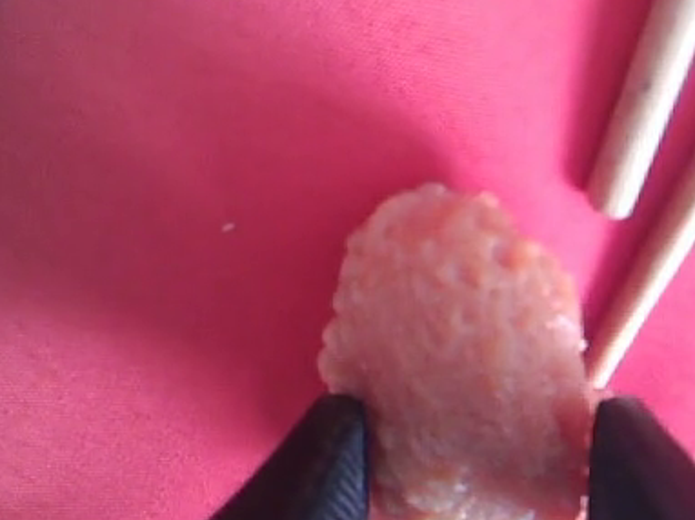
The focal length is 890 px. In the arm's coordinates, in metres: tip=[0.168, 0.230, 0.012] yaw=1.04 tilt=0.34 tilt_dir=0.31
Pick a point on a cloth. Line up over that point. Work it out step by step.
Cloth: at (166, 177)
Going straight down, the gripper lands at: (484, 465)
Gap right in the image ~ -0.036 m
Gap up in the image ~ 0.037 m
Image right, in the arm's axes = (cos(yaw), sin(yaw)) = (cos(1.04), sin(1.04)) = (0.506, 0.862)
Image up, in the arm's axes = (-sin(yaw), cos(yaw)) = (-0.862, 0.506)
Move = gap right * image right + gap up * image up = -0.036 * (0.506, 0.862) + 0.037 * (-0.862, 0.506) = (-0.050, -0.012) m
Target = tip + move = (0.168, 0.230) + (-0.050, -0.012) = (0.118, 0.218) m
Length of the move = sqrt((-0.050)**2 + (-0.012)**2) = 0.051 m
Already lined up (within 0.02 m)? 0.051 >= 0.02, so no
